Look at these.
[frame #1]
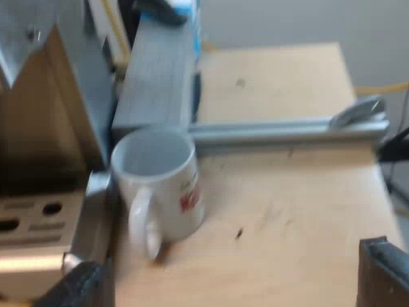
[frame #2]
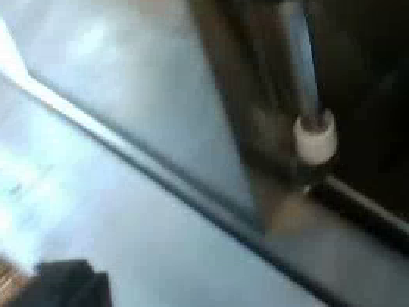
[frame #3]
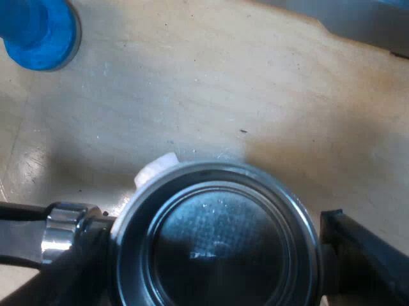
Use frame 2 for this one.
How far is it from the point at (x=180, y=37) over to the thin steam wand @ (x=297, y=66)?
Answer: 3.4 centimeters
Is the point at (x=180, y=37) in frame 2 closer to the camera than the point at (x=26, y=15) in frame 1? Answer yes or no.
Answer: yes
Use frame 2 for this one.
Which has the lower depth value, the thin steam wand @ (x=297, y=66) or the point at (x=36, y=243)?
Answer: the thin steam wand @ (x=297, y=66)
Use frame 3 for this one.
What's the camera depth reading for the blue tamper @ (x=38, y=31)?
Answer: 23.4 centimeters
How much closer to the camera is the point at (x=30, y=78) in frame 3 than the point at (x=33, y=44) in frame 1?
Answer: 12.0 centimeters
